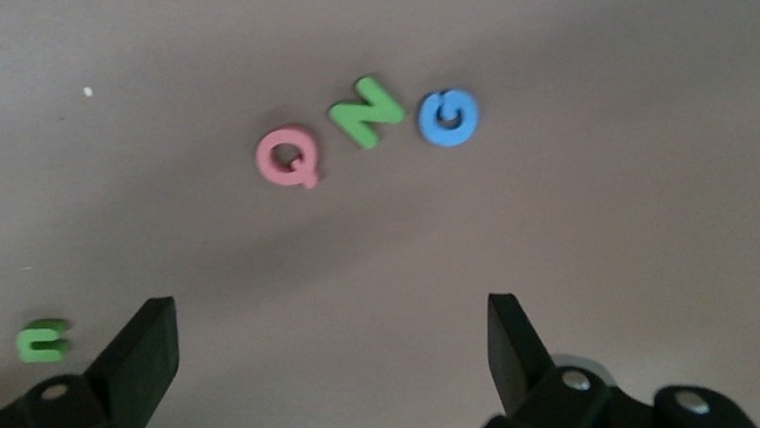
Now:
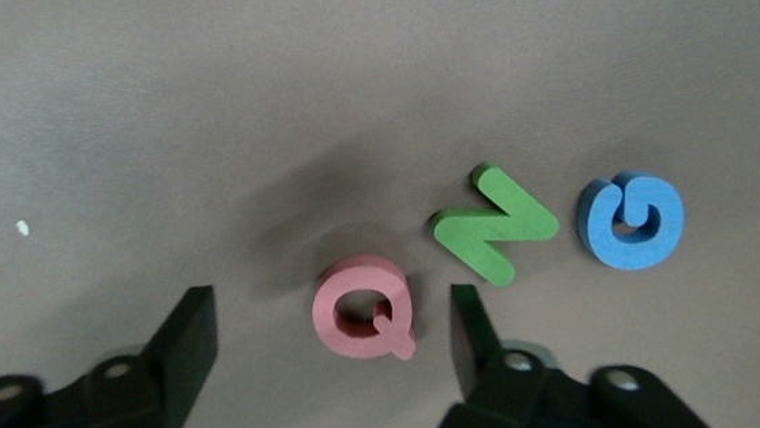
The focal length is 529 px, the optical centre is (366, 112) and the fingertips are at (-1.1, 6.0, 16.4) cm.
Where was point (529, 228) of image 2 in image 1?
[385, 115]
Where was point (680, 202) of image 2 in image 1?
[476, 106]
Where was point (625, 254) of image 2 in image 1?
[441, 136]
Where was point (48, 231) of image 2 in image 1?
[102, 96]
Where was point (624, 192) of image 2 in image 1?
[442, 99]
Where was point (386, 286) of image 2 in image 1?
[301, 143]
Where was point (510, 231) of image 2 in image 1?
[374, 116]
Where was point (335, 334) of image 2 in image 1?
[267, 169]
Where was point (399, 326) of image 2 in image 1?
[308, 167]
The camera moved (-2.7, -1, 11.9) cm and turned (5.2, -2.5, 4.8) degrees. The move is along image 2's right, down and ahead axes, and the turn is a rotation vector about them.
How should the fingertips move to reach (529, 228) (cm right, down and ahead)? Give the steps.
Match in image 1: (385, 115)
Lens distortion: small
Corrected for the turn = (385, 115) rotated by (-5.2, 2.5, -4.8) degrees = (410, 161)
Parallax in x = 410 − 529 = -119 px
Pixels from centre = 410 − 366 = 44 px
Depth = (focal length × move right − pixels from centre × move ahead) ÷ parallax = (529 × (-2.7) − 44 × 11.9) ÷ (-119) = (-1428.3 − 523.6) ÷ (-119) = -1951.9 ÷ (-119) = 16.4 cm
Right of the camera = (x − centre x) × depth ÷ focal length = (529 − 366) × 16.4 ÷ 529 = 5.1 cm
Down from the camera = (y − centre y) × depth ÷ focal length = (228 − 112) × 16.4 ÷ 529 = 3.6 cm
Offset = (right, down, depth) − fingertips = (5.1, 3.6, 16.4) − (-1.1, 6.0, 16.4) = (6.2, -2.4, 0.0) cm
If I closed now, would that point be between the fingertips? no
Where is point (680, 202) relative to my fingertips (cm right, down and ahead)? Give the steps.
Match in image 1: (476, 106)
Lens distortion: small
Corrected for the turn = (476, 106) rotated by (-5.2, 2.5, -4.8) degrees = (502, 144)
Parallax in x = 502 − 680 = -178 px
Pixels from centre = 502 − 366 = 136 px
Depth = (focal length × move right − pixels from centre × move ahead) ÷ parallax = (529 × (-2.7) − 136 × 11.9) ÷ (-178) = (-1428.3 − 1618.4) ÷ (-178) = -3046.7 ÷ (-178) = 17.1 cm
Right of the camera = (x − centre x) × depth ÷ focal length = (680 − 366) × 17.1 ÷ 529 = 10.2 cm
Down from the camera = (y − centre y) × depth ÷ focal length = (202 − 112) × 17.1 ÷ 529 = 2.9 cm
Offset = (right, down, depth) − fingertips = (10.2, 2.9, 17.1) − (-1.1, 6.0, 16.4) = (11.3, -3.1, 0.7) cm
If I closed now, would that point be between the fingertips? no
